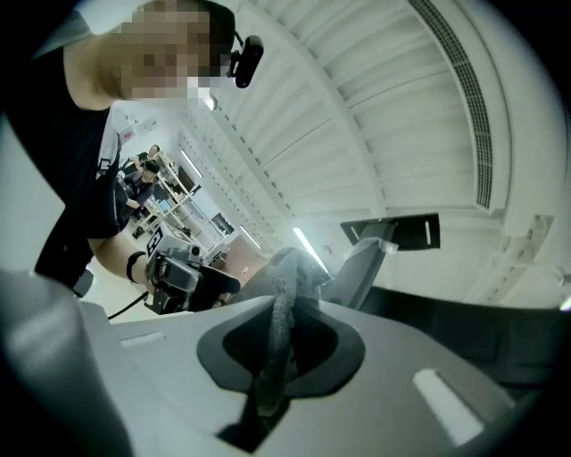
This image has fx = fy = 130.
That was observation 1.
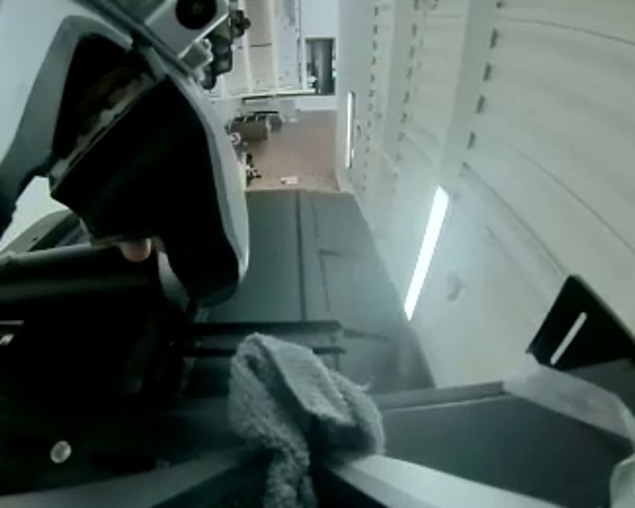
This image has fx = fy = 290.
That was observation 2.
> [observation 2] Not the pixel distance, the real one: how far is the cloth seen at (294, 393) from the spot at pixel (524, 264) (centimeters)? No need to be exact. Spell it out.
One hundred ninety-eight centimetres.
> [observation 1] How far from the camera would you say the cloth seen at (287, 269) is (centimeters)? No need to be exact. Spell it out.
Ten centimetres.
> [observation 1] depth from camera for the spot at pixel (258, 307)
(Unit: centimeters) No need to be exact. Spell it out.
Eight centimetres.
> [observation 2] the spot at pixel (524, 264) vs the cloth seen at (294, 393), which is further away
The spot at pixel (524, 264).
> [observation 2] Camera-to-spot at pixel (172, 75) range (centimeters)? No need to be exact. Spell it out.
Eleven centimetres.
